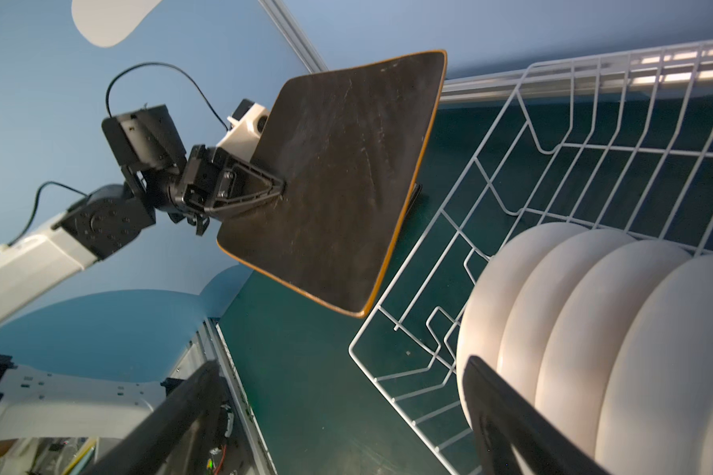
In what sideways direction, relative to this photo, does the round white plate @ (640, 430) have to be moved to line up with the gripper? left
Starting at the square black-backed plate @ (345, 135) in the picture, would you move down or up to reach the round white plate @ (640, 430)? down
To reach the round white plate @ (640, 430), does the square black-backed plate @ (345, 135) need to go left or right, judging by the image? right
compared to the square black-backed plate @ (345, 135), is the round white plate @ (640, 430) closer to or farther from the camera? closer
